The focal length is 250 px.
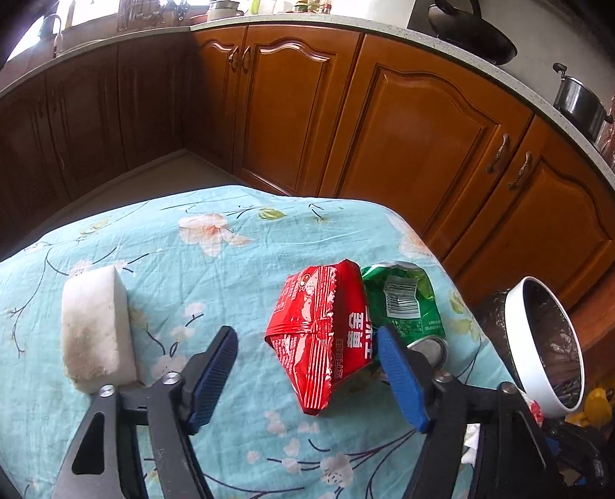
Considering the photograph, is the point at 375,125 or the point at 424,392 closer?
the point at 424,392

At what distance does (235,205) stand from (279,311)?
6.03 inches

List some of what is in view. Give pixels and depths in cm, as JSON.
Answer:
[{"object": "red packet", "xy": [325, 331], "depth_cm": 11.2}, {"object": "worktop", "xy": [224, 251], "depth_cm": 20.6}]

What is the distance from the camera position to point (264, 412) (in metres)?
0.124

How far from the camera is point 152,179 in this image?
1030mm

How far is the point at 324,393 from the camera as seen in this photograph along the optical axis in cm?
9.5

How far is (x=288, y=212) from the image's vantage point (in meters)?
0.257

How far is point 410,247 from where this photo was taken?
25.9 centimetres

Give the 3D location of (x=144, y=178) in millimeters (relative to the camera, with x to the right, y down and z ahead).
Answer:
(-804, -366, 1017)

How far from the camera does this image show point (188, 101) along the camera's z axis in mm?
956

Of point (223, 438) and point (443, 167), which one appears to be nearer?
point (223, 438)

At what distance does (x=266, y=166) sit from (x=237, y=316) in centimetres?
82.1

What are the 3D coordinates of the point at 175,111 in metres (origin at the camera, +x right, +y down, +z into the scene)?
(-0.625, -0.669, 0.945)

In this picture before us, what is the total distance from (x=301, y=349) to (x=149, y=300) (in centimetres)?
12.6

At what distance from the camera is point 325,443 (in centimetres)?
11.5

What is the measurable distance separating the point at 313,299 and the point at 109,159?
3.936 ft

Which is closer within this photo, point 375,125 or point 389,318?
point 389,318

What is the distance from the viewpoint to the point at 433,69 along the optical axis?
405 mm
